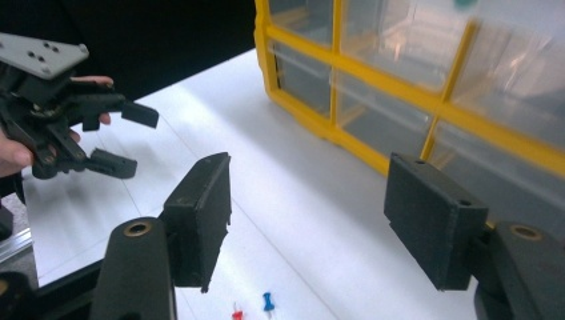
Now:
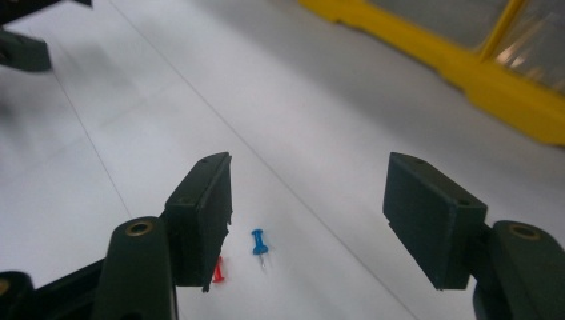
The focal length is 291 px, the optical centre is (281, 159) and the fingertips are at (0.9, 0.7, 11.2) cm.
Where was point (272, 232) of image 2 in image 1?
[277, 294]
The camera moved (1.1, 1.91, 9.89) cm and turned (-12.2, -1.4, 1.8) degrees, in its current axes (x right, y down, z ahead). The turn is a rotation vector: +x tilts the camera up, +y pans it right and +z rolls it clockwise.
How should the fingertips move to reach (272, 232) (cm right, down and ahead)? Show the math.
In image 1: (277, 294)
Lens distortion: small
Without the rotation = (277, 294) rotated by (12.2, 1.4, -1.8) degrees = (287, 224)
Disparity in x = 287 - 272 = 15 px
Pixels from centre = 287 - 281 = 6 px
Depth = (focal length × move right - pixels from centre × move ahead) / disparity = (291 × 1.1 - 6 × 9.89) / 15 = (320.1 - 59.34) / 15 = 260.76 / 15 = 17.4 cm
Right of the camera = (x - centre x) × depth / focal length = (272 - 281) × 17.4 / 291 = -0.5 cm
Down from the camera = (y - centre y) × depth / focal length = (232 - 159) × 17.4 / 291 = 4.4 cm
Offset = (right, down, depth) - fingertips = (-0.5, 4.4, 17.4) - (0.9, 0.7, 11.2) = (-1.4, 3.7, 6.2) cm
If I closed now, would that point be between the fingertips? no
